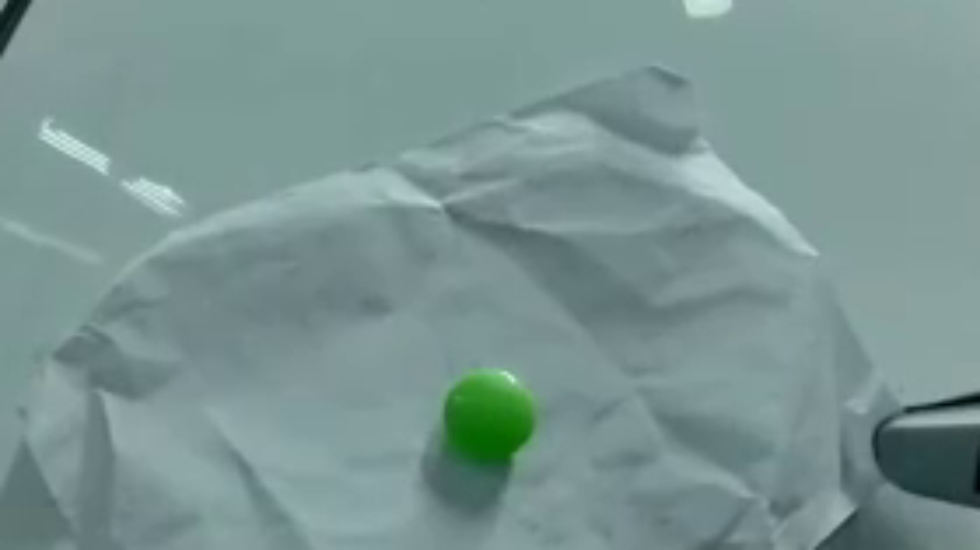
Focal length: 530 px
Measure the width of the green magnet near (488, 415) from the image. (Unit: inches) 1.1in
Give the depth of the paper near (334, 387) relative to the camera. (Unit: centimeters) 17.2cm
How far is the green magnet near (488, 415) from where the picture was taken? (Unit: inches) 6.5in
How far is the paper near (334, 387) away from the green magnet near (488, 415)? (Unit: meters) 0.053m
